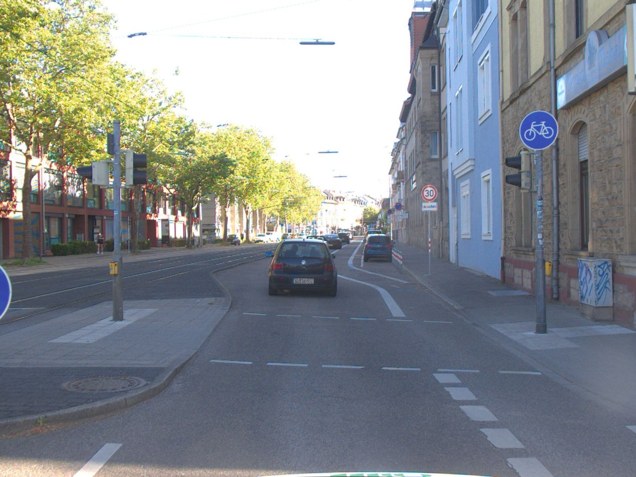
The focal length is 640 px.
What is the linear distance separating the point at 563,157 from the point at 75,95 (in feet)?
96.2

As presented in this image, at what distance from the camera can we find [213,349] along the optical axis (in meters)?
8.84

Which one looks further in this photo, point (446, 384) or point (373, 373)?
point (373, 373)

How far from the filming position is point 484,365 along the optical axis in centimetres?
780

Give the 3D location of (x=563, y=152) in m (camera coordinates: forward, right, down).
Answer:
(13.84, 5.39, -1.80)

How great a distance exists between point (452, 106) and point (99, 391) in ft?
81.4

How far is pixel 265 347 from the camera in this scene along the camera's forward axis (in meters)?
9.01

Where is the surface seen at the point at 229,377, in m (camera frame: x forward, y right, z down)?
(7.13, -0.98, 1.46)

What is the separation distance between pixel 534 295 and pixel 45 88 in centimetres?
2885

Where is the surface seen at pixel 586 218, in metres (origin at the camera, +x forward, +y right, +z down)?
(13.19, 5.62, -0.41)

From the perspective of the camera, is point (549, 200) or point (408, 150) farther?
point (408, 150)

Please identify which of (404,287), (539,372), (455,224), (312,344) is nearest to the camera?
(539,372)

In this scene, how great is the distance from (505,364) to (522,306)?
5845mm

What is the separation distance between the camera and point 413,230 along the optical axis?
195ft

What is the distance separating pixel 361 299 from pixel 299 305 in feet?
6.93

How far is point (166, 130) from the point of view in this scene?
52.1 m

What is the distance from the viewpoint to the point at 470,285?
60.9 feet

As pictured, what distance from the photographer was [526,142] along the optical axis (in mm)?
10158

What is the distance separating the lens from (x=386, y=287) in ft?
63.9

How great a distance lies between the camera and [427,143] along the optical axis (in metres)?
36.3

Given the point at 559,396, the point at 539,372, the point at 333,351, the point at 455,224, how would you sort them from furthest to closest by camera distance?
the point at 455,224, the point at 333,351, the point at 539,372, the point at 559,396

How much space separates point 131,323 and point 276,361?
379cm

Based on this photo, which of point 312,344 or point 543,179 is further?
point 543,179
